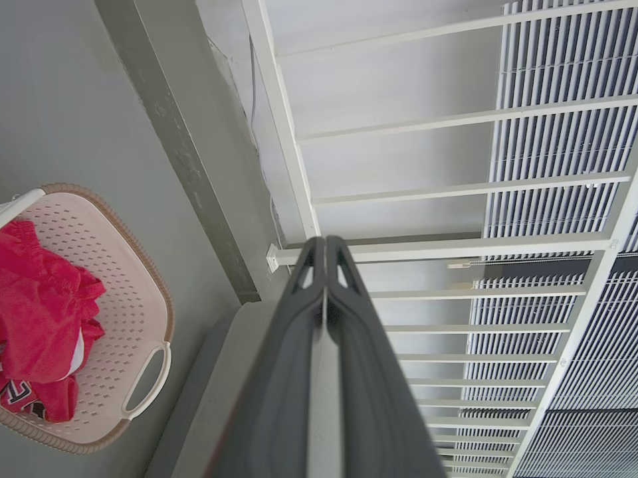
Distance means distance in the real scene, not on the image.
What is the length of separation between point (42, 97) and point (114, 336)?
14.30 inches

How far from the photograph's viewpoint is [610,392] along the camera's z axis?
4.096 feet

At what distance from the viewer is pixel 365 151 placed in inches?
40.52

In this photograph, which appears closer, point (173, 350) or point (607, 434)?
point (173, 350)

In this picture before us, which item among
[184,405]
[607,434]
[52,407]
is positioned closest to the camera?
[52,407]

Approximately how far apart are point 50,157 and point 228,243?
0.442 m

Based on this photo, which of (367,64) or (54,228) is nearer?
(54,228)

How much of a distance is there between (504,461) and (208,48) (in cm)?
198.4

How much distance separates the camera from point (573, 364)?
1.185m

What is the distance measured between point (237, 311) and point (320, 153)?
22.39 inches

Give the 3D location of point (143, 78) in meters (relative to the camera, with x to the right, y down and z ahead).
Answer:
(-0.334, -0.307, 0.587)

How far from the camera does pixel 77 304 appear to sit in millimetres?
403

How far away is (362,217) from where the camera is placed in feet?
3.764

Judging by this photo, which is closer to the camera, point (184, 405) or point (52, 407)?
point (52, 407)

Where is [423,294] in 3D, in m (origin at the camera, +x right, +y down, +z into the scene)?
(0.343, 0.182, 1.072)

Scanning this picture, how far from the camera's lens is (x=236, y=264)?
876 millimetres

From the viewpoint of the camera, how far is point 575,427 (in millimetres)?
1378

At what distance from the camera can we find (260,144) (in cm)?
102.5

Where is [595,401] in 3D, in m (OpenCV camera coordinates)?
(1.122, 0.662, 1.291)

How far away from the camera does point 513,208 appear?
0.857 meters

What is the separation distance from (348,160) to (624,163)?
0.701 meters

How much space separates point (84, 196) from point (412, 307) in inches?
45.42

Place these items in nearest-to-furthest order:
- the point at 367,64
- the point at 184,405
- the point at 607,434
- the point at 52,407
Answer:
1. the point at 52,407
2. the point at 184,405
3. the point at 367,64
4. the point at 607,434
